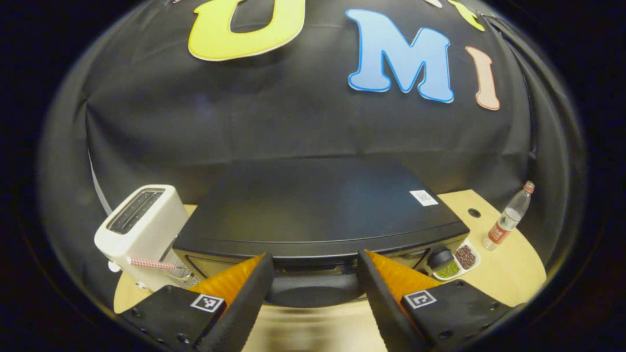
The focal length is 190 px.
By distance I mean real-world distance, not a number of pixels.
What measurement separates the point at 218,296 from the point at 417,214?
216 mm

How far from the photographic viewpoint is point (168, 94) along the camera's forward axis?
31.8 cm

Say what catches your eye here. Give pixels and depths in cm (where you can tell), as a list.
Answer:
- electric oven (321, 216): 19.4 cm
- small compartment dish (458, 262)
- oven handle (313, 290): 12.5 cm
- white toaster (139, 231)

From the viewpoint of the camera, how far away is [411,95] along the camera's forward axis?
0.388 meters

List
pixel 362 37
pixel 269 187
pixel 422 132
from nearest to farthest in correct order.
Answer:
1. pixel 269 187
2. pixel 362 37
3. pixel 422 132

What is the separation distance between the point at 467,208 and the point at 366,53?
614 millimetres

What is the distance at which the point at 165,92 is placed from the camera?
1.028 feet

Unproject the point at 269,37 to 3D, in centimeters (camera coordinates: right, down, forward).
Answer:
(-9.4, -34.3, 28.5)

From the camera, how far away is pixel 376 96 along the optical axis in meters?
0.388

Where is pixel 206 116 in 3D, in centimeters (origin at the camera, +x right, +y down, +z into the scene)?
(-25.7, -16.4, 37.0)

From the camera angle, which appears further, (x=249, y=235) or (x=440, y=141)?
(x=440, y=141)

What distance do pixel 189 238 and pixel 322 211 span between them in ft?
0.493

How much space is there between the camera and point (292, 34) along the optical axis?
0.938 feet

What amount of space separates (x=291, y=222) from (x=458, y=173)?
2.138 feet

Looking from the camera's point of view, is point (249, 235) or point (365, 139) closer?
point (249, 235)

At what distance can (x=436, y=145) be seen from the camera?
460 mm

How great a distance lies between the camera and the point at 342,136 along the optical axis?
433 millimetres

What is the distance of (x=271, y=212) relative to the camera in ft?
0.657
